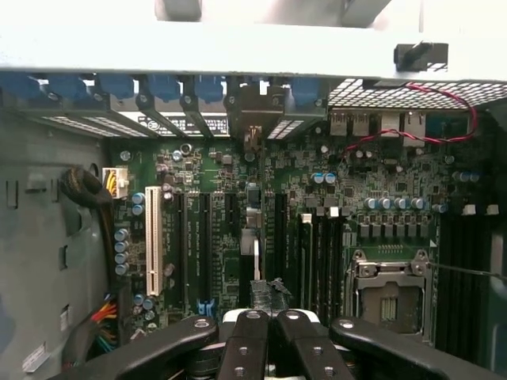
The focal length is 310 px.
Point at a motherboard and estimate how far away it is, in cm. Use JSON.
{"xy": [314, 214], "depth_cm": 24.8}
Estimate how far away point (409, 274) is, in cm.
26.6
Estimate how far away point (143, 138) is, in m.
0.25
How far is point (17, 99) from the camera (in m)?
0.14
